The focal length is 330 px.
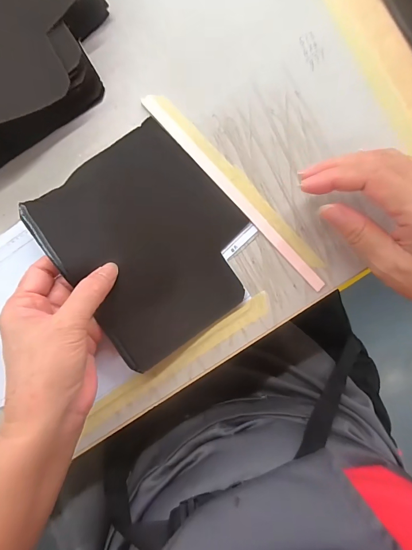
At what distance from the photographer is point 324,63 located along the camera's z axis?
0.276 metres

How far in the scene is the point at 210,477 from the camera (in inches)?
11.70

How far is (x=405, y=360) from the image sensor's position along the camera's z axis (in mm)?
1110

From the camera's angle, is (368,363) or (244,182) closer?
(244,182)

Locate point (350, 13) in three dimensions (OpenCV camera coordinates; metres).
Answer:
(0.121, -0.218, 0.272)

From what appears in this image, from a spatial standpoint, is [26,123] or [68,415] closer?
[68,415]

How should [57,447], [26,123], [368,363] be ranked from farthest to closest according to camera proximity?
[368,363]
[26,123]
[57,447]

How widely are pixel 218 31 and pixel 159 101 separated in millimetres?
78

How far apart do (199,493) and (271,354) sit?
0.170 metres

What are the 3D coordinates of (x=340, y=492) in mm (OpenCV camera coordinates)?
(89, 144, 217)

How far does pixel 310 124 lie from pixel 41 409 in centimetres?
29.9

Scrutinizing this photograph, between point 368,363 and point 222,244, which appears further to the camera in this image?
point 368,363

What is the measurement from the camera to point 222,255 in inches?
11.17

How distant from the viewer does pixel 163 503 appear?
0.307 metres

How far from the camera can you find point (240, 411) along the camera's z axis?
0.354 m

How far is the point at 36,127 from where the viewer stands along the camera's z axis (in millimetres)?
268

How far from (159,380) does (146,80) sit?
0.852 feet

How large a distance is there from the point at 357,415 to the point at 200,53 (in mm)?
398

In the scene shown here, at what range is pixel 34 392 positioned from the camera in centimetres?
20.7

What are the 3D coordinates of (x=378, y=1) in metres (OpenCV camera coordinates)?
(0.143, -0.226, 0.270)

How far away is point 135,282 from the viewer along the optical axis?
0.894 feet

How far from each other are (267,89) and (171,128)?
88 millimetres

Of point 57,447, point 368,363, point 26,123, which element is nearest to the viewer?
point 57,447
